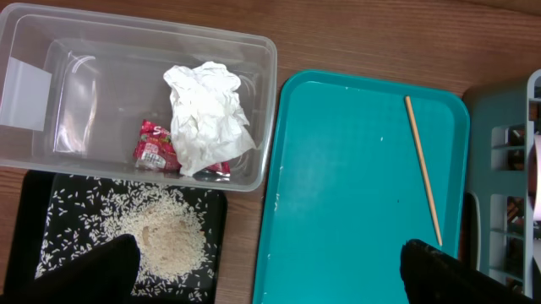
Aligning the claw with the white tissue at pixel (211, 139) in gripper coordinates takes 8.2 centimeters left and 7.7 centimeters down.
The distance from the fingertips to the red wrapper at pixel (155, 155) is 32.4 centimeters.
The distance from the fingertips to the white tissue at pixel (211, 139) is 29.6 centimeters.
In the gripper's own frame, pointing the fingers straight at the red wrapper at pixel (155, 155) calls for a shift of 16.0 centimeters left and 9.7 centimeters down.
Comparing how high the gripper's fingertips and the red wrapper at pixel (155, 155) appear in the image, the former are lower.
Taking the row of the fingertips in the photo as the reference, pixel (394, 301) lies below it.
